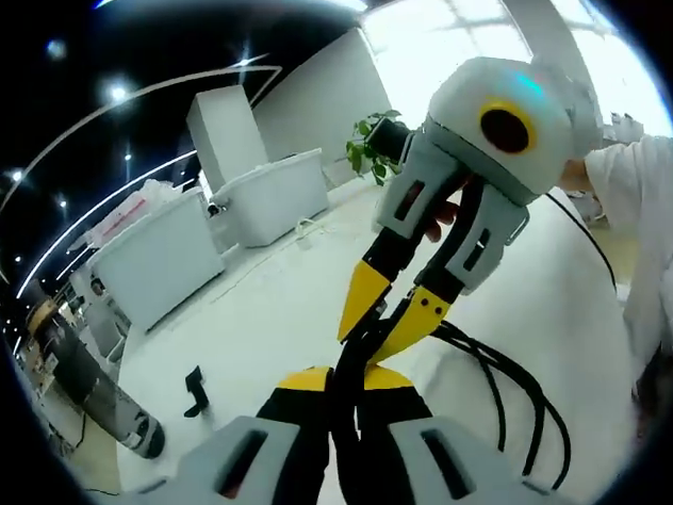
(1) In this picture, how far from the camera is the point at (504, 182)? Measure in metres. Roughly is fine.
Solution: About 0.09 m from the camera.
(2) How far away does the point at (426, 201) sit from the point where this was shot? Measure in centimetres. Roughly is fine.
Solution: Its depth is about 11 cm.
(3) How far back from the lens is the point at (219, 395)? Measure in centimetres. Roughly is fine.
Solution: Close to 21 cm.
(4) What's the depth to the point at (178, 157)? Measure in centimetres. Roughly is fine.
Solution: 385 cm from the camera.
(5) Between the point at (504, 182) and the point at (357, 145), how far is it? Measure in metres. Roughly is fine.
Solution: About 0.93 m apart.
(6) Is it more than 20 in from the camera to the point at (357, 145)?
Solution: yes
